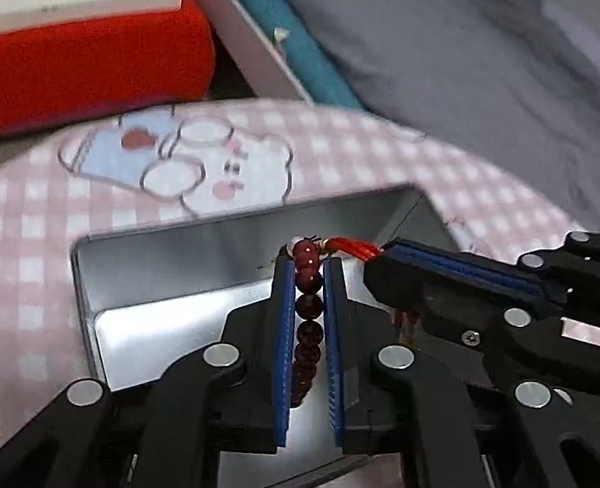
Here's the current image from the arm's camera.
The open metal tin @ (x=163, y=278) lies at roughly 17.2 cm from the camera.
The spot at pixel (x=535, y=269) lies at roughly 12.2 cm from the camera.
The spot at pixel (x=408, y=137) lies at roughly 31.3 cm from the camera.
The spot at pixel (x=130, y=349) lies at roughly 17.8 cm from the camera.
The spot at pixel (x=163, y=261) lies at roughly 16.0 cm from the camera.
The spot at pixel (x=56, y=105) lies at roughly 91.6 cm from the camera.
